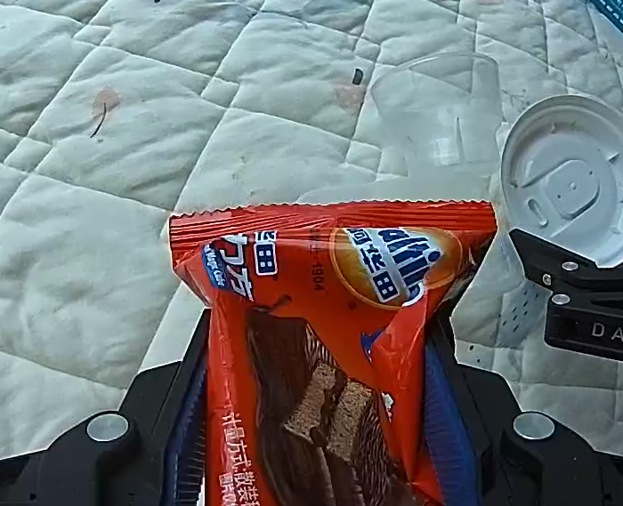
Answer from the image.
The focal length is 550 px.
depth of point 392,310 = 11.2 centimeters
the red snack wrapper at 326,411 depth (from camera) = 10.0 centimeters
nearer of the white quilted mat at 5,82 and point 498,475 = point 498,475
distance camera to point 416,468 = 9.6 centimeters
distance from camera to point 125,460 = 7.5 centimeters
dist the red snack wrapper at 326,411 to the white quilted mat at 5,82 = 21.7 centimeters
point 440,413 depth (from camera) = 9.2 centimeters
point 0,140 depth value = 20.7 centimeters
